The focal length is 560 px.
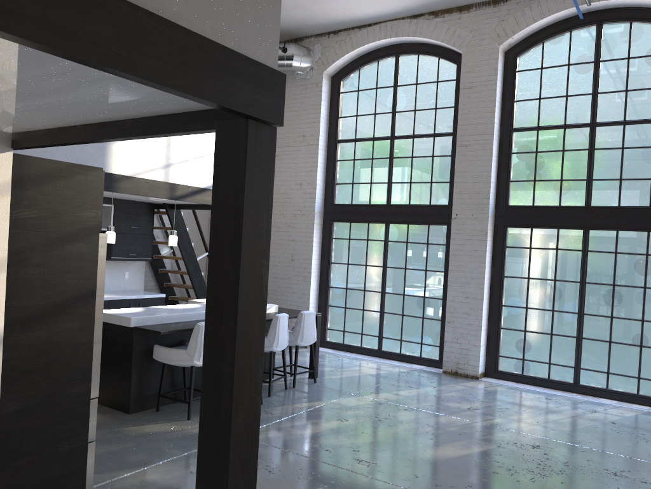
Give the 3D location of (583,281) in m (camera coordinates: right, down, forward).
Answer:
(3.46, 0.38, 7.57)

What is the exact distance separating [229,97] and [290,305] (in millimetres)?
8227

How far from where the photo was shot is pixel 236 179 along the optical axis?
1.98 metres

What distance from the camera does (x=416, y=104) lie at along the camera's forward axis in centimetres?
903

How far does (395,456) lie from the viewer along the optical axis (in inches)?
191

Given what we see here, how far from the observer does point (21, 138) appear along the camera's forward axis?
3.03 metres

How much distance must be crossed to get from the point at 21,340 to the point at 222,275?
194cm

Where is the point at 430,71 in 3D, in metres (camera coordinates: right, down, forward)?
(1.66, -2.87, 8.91)

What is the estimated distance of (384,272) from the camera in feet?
30.4

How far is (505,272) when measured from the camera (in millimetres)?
8192

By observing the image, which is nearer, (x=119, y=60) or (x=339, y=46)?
(x=119, y=60)

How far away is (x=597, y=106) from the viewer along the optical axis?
7555 millimetres

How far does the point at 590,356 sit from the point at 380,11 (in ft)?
19.3

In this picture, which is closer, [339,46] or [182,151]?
[182,151]

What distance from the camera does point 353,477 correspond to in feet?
14.3

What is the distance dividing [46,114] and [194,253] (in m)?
6.81

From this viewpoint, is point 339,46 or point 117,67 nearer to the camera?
point 117,67

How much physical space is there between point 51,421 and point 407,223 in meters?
6.49

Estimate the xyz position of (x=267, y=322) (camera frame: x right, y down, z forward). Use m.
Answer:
(-0.75, 0.89, 7.24)

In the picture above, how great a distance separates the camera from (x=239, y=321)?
77.8 inches

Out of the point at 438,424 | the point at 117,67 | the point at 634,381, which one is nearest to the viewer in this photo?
the point at 117,67

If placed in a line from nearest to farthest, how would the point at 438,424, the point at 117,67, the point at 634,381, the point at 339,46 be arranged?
the point at 117,67
the point at 438,424
the point at 634,381
the point at 339,46

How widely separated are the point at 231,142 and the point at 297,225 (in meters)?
7.91
